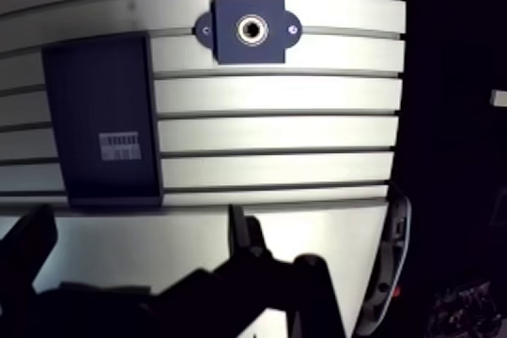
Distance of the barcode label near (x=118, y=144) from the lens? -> The barcode label near (x=118, y=144) sits about 43.5 centimetres away.
